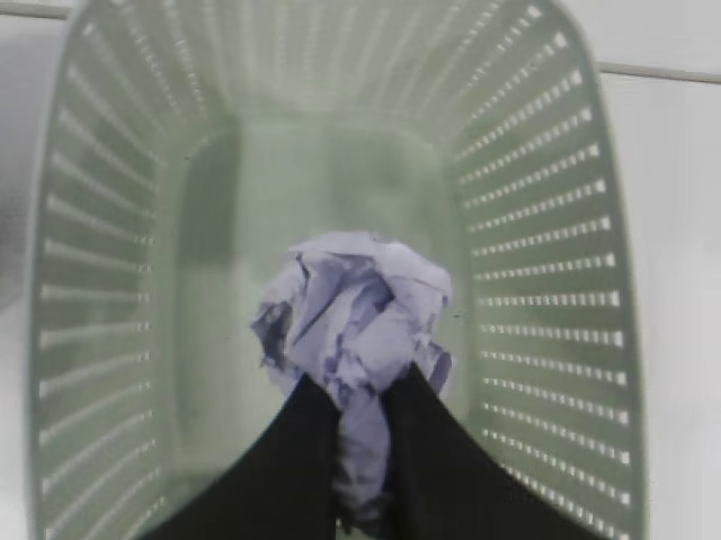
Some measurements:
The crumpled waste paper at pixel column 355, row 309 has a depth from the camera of 107mm.
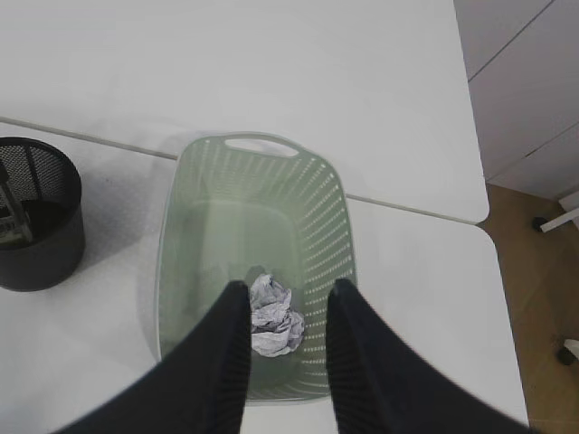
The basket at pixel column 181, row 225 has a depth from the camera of 423mm.
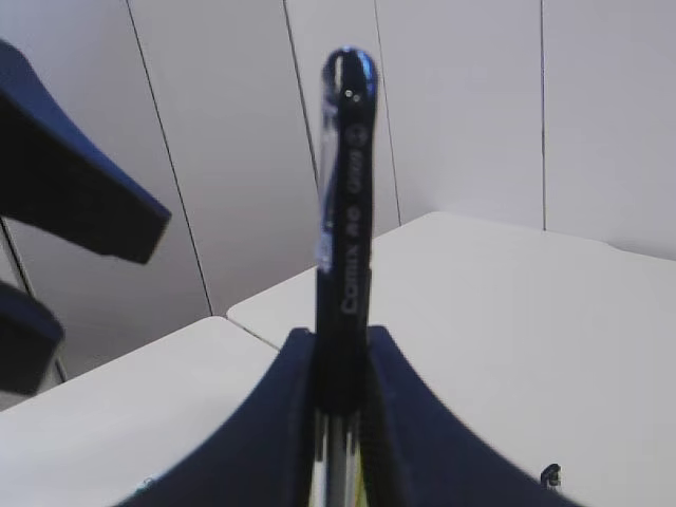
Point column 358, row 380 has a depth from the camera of 103mm.
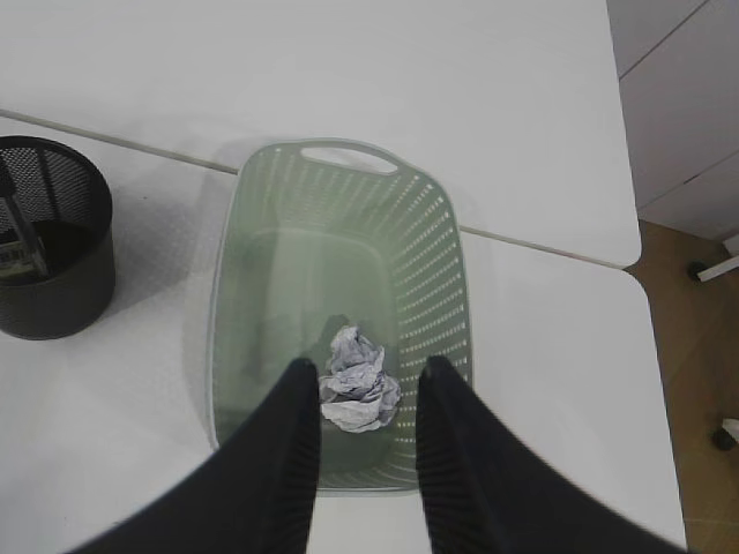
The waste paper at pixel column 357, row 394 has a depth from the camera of 363mm.
